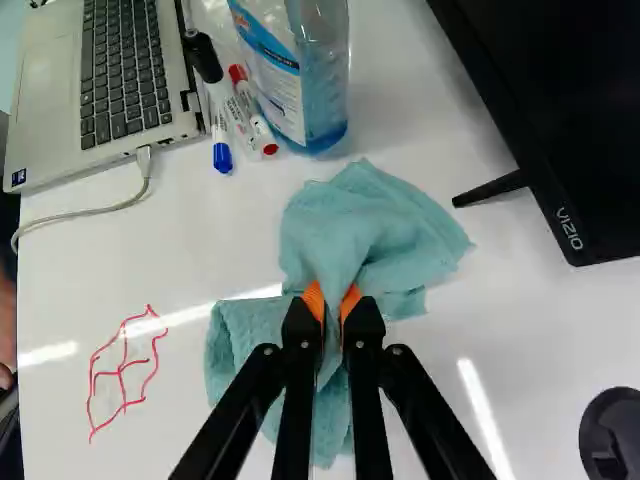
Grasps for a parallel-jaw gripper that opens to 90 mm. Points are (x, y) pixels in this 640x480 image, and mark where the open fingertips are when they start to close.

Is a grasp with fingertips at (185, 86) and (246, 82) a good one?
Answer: Yes

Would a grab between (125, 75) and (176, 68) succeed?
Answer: No

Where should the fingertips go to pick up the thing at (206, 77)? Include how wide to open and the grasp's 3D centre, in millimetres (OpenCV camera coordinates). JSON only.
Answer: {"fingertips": [[190, 78], [243, 75]], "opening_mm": 41, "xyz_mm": [-83, -128, 174]}

